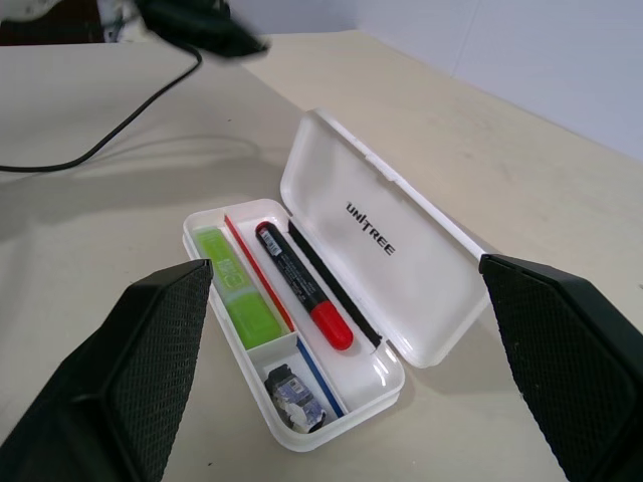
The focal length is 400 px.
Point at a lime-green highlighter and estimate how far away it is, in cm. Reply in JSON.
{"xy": [257, 326], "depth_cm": 25.4}
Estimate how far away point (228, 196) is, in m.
0.378
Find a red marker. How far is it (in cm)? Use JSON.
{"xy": [313, 298], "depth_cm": 27.3}
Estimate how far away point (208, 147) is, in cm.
43.5
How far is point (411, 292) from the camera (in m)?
0.246
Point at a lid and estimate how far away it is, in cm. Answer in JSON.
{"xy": [403, 261], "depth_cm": 24.9}
